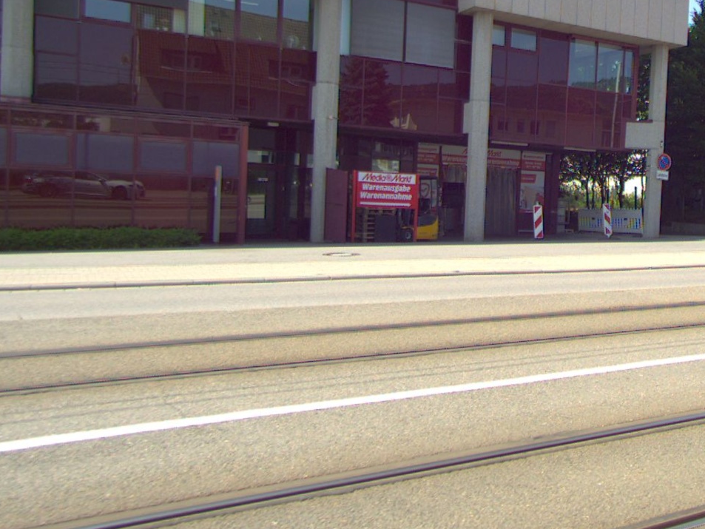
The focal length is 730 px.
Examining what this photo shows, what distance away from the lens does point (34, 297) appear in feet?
30.4

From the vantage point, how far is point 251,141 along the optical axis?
2328 cm

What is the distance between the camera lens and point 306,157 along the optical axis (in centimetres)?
2414

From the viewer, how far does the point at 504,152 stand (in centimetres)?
2959

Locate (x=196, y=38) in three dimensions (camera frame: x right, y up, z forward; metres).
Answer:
(-4.13, 5.94, 20.71)

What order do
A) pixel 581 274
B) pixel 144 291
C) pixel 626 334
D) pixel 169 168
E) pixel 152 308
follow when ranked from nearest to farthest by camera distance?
pixel 626 334 < pixel 152 308 < pixel 144 291 < pixel 581 274 < pixel 169 168

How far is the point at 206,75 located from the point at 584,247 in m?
11.3

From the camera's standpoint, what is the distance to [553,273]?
38.7ft

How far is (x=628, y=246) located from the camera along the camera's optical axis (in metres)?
16.2

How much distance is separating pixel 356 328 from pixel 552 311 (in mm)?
2161

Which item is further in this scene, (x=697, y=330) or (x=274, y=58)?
(x=274, y=58)

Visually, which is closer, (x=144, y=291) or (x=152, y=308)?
(x=152, y=308)

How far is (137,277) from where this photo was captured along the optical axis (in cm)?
1119

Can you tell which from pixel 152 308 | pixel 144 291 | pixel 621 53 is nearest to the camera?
pixel 152 308

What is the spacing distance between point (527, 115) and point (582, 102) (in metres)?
2.45

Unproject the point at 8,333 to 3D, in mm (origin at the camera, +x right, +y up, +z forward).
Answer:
(-2663, -500, 6538)

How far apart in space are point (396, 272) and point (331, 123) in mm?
10217

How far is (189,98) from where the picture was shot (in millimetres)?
20816

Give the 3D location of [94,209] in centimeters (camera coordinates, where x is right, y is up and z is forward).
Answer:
(-588, 128, 1859)

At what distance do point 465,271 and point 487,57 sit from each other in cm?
1360

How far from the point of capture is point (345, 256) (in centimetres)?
1374

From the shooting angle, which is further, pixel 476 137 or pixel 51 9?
pixel 476 137

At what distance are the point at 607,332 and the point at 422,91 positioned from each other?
17584mm
